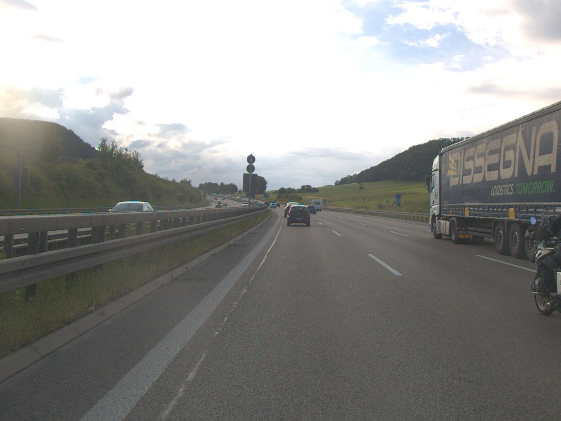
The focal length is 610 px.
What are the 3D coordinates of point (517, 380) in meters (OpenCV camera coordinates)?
(2.15, 1.47, 5.46)

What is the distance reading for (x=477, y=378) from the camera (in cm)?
552

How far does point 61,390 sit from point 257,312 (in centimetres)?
397

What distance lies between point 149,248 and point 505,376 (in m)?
8.42

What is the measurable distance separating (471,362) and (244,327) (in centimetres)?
302

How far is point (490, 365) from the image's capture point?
233 inches

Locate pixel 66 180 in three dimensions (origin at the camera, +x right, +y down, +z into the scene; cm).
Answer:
(-2576, -351, 7577)

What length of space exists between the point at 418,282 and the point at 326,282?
1.88 metres

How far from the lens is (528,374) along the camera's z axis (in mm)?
5642

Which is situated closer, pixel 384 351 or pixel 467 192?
pixel 384 351

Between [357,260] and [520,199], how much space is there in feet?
16.8

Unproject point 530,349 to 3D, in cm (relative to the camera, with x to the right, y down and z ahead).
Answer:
(274, 146, 662)

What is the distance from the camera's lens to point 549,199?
15.5 m

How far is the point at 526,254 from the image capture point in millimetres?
17027

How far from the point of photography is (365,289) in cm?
1141

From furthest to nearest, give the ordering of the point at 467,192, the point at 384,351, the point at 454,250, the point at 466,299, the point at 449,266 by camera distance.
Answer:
the point at 467,192
the point at 454,250
the point at 449,266
the point at 466,299
the point at 384,351

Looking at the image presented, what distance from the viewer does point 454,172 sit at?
25376mm

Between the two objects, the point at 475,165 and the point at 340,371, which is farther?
the point at 475,165

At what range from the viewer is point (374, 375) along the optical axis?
5.64 m

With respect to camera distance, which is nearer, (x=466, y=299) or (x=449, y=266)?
(x=466, y=299)

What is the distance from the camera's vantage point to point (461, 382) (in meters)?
5.35

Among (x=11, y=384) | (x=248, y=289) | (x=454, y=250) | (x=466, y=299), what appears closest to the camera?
(x=11, y=384)

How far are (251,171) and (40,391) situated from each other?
162 ft
